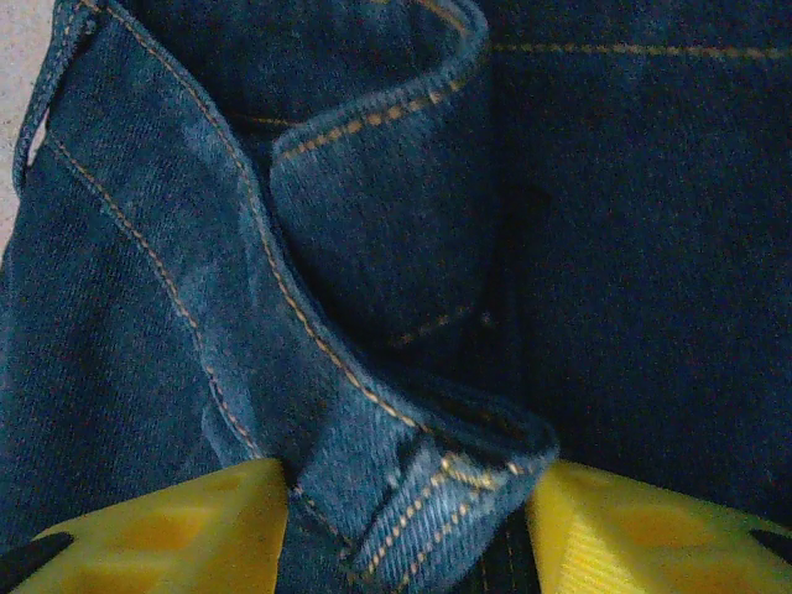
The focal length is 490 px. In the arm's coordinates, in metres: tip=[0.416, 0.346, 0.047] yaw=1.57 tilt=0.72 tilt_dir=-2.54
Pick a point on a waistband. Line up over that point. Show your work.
Waistband: at (371, 408)
Where the gripper would land: (405, 481)
Gap right in the picture ≈ 0.004 m
Gap up in the picture ≈ 0.016 m
Picture right, in the arm's axes = (cos(yaw), sin(yaw)) = (cos(1.57), sin(1.57)) = (0.001, 1.000)
Picture up, in the arm's axes = (-sin(yaw), cos(yaw)) = (-1.000, 0.001)
Move = gap right × picture right + gap up × picture up = 0.004 × (0.001, 1.000) + 0.016 × (-1.000, 0.001) = (-0.016, 0.004) m
Goal = tip + move = (0.416, 0.346) + (-0.016, 0.004) = (0.400, 0.350) m
Length of the move = √((-0.016)² + 0.004²) = 0.016 m
Lined up before moving (within 0.02 m)? 0.016 < 0.02, so yes
